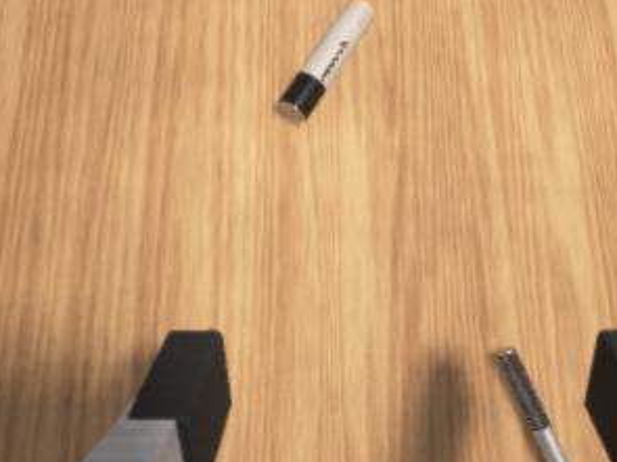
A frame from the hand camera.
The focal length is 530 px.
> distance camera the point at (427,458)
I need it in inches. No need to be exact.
6
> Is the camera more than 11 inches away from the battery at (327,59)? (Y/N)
N
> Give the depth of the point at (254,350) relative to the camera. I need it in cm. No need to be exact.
15
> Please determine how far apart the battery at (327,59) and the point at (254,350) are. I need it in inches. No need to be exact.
3
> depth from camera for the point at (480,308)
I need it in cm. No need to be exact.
16
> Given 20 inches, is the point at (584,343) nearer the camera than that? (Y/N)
Y
